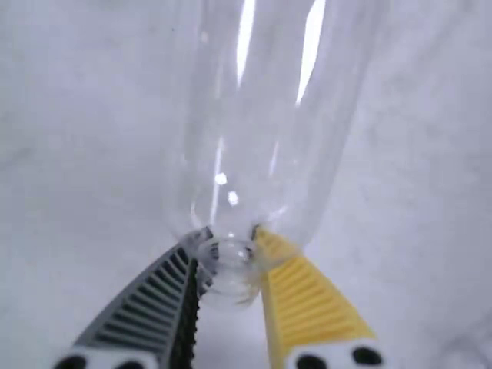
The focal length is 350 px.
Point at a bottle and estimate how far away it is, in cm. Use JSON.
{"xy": [267, 72], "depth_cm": 14.0}
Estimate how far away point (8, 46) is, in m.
0.14
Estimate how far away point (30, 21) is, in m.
0.13
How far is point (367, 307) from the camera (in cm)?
17.4
